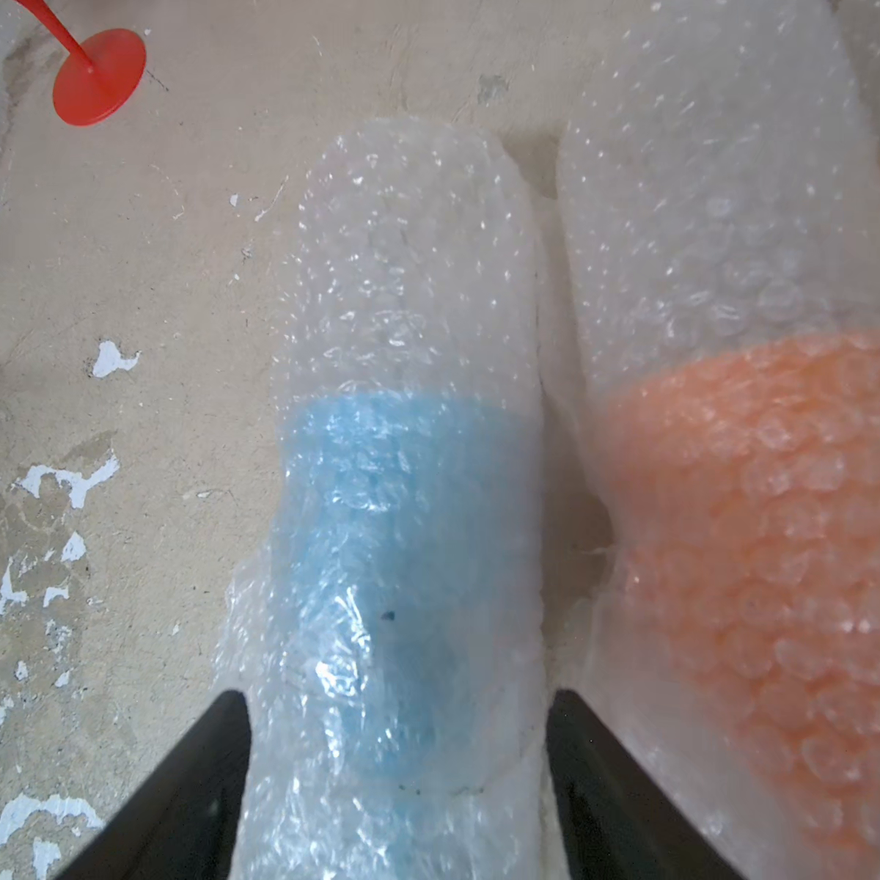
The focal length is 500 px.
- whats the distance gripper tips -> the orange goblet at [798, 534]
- around 95 millimeters
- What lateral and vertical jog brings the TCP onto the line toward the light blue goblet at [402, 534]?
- right 1 millimeter / up 9 millimeters
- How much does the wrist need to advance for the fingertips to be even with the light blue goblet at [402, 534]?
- around 43 millimeters
